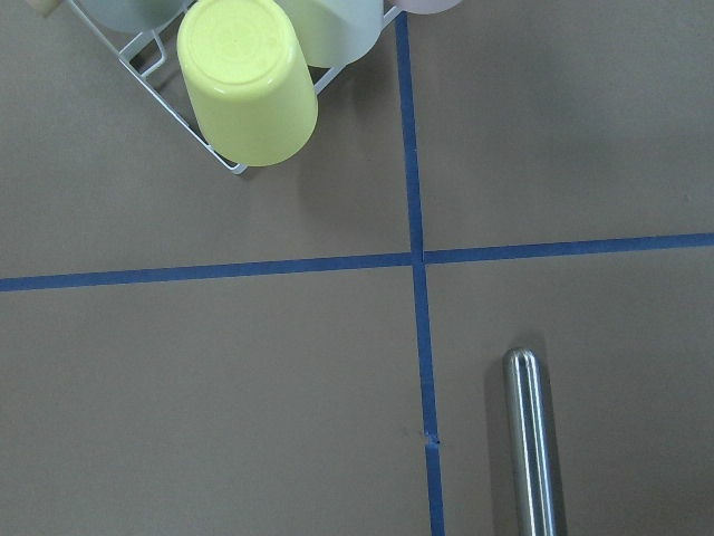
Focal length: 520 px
camera-to-pixel (167, 169) distance = 16 inches.
pixel (684, 508) ↔ pixel (298, 54) distance = 16 inches.
distance camera to pixel (684, 508) = 15 inches.
pixel (555, 497) z distance from camera = 14 inches.
depth excess of pixel (639, 319) over pixel (298, 54) = 5 inches.
